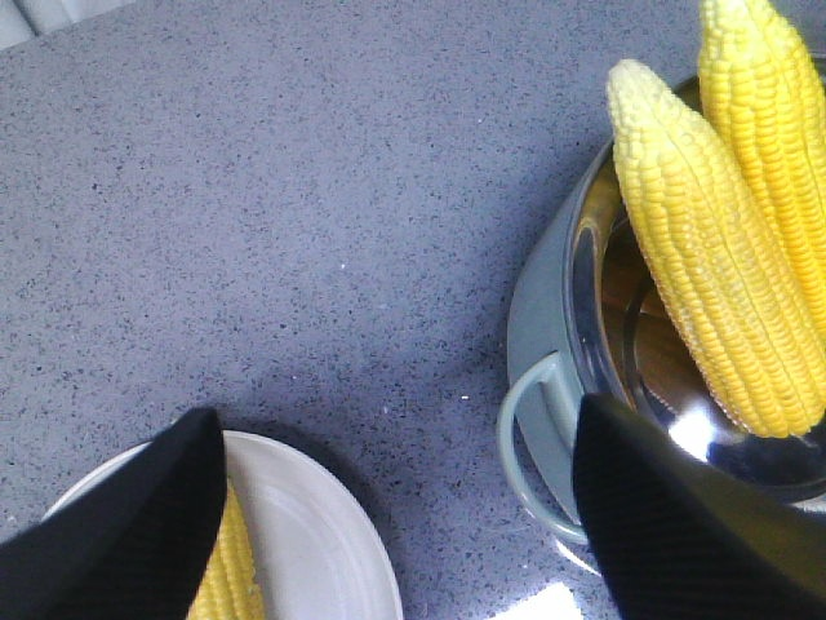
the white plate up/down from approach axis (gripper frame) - 7 in down
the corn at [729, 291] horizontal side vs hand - right
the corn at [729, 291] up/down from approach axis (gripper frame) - 1 in down
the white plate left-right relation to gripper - left
